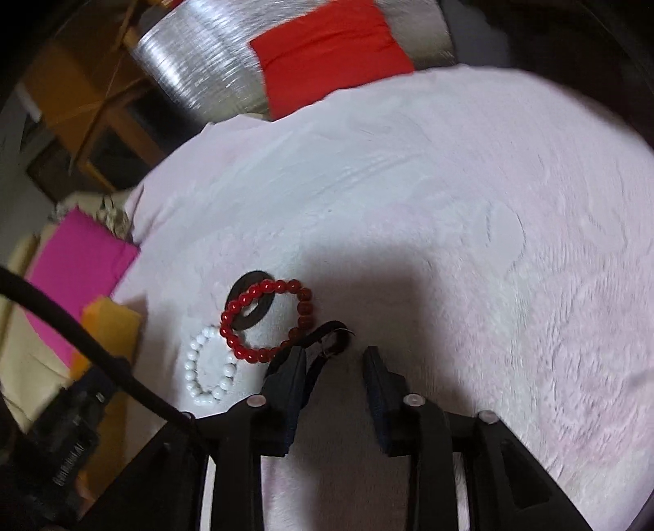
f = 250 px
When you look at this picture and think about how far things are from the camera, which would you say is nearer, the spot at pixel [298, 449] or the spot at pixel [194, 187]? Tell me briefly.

Closer: the spot at pixel [298, 449]

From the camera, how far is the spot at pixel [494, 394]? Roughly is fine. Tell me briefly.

Maybe 0.09 m.

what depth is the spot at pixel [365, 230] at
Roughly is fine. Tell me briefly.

I'd estimate 0.17 m.

